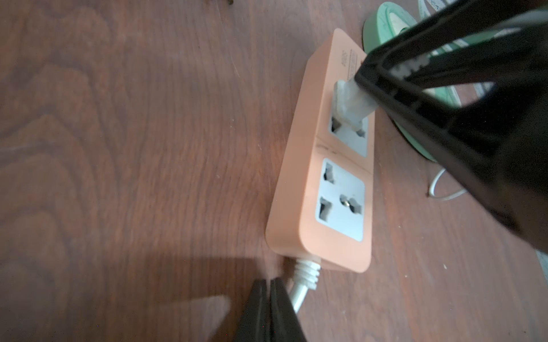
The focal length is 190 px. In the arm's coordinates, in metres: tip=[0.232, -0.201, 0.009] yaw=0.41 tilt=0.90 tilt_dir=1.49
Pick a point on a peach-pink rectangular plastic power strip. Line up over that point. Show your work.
Peach-pink rectangular plastic power strip: pixel (308, 183)
Where the gripper would land: (266, 280)
Gap right in the picture ~ 0.005 m
Gap up in the picture ~ 0.042 m
Picture right, in the arm's axes = (cos(yaw), sin(yaw)) = (cos(0.41), sin(0.41)) = (0.917, 0.399)
Picture up, in the arm's axes = (-sin(yaw), cos(yaw)) = (-0.399, 0.917)
Move = gap right * picture right + gap up * picture up = 0.005 * (0.917, 0.399) + 0.042 * (-0.399, 0.917) = (-0.012, 0.041) m
Goal = tip + move = (0.232, -0.201) + (-0.012, 0.041) = (0.220, -0.160) m
Distance to move = sqrt((-0.012)**2 + 0.041**2) = 0.043 m
Lined up before moving (within 0.02 m)? 0.043 >= 0.02, so no
